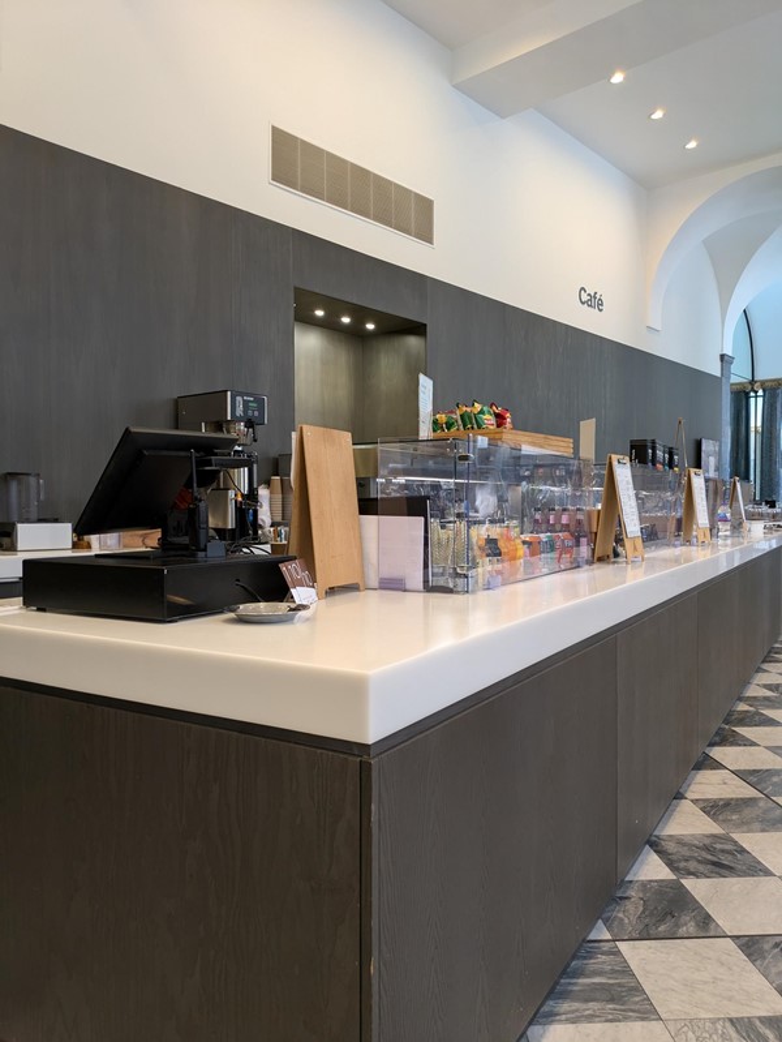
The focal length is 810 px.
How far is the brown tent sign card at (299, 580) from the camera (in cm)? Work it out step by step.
Opposite edges: (291, 559), (309, 607)
Physical span ≈ 9.9 cm
Span in pixels = √((309 − 291)² + (607 − 559)²) = 51 px
Distance from the camera = focal length × physical span ÷ span in pixels = 810 × 9.9 ÷ 51 = 157.2 cm
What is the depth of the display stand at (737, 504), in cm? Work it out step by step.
Opposite edges: (734, 477), (740, 523)
Physical span ≈ 31.8 cm
Span in pixels = √((740 − 734)² + (523 − 477)²) = 46 px
Distance from the camera = focal length × physical span ÷ span in pixels = 810 × 31.8 ÷ 46 = 560.0 cm
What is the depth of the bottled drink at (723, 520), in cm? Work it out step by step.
Opposite edges: (723, 504), (723, 538)
Physical span ≈ 20.9 cm
Span in pixels = 538 − 504 = 34 px
Distance from the camera = focal length × physical span ÷ span in pixels = 810 × 20.9 ÷ 34 = 497.9 cm
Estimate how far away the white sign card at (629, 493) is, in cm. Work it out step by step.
Opposite edges: (621, 457), (632, 538)
Physical span ≈ 29.5 cm
Span in pixels = √((632 − 621)² + (538 − 457)²) = 82 px
Distance from the camera = focal length × physical span ÷ span in pixels = 810 × 29.5 ÷ 82 = 291.4 cm
